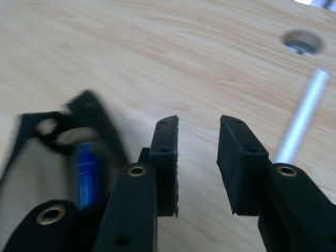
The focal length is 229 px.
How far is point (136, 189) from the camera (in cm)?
6.4
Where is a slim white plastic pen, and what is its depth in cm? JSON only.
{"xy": [302, 114], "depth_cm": 21.9}
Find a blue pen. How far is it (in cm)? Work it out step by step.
Pixel: (84, 170)
Edges: (78, 176), (102, 176)
Apparent size = 102 − 78 = 24 px
Physical size ≈ 1.9 cm
Distance from the camera = focal length × physical size / apparent size = 229 × 1.9 / 24 = 18.1 cm
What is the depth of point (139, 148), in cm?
22.4
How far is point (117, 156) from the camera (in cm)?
15.3
